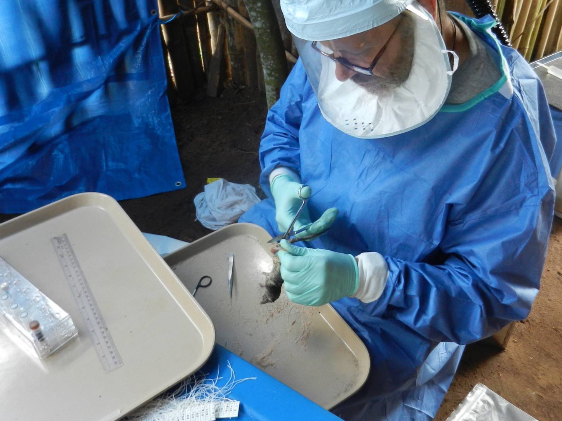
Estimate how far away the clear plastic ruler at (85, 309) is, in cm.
136.2
